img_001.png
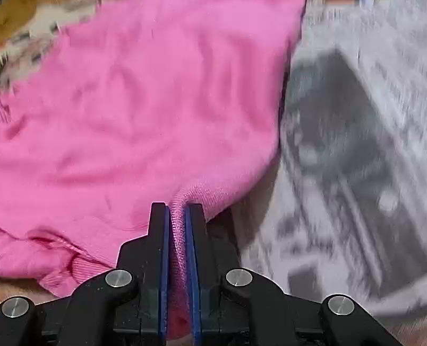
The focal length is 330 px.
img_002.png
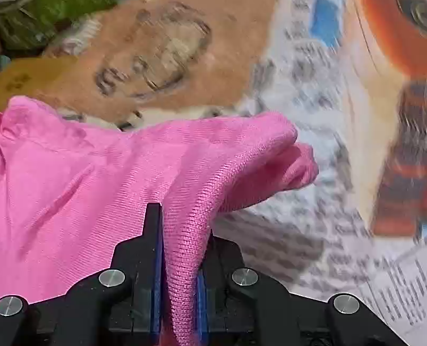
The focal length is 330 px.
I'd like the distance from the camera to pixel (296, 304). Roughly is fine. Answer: 3 inches
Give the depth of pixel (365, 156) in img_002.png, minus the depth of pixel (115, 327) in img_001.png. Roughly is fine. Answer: 7 inches
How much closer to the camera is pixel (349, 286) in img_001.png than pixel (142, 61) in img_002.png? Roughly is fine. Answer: 15 inches
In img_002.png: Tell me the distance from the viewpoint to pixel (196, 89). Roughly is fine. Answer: 17 inches
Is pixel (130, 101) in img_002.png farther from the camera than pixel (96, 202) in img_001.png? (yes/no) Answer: yes
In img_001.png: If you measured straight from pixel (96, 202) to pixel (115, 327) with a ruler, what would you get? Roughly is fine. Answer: 4 inches
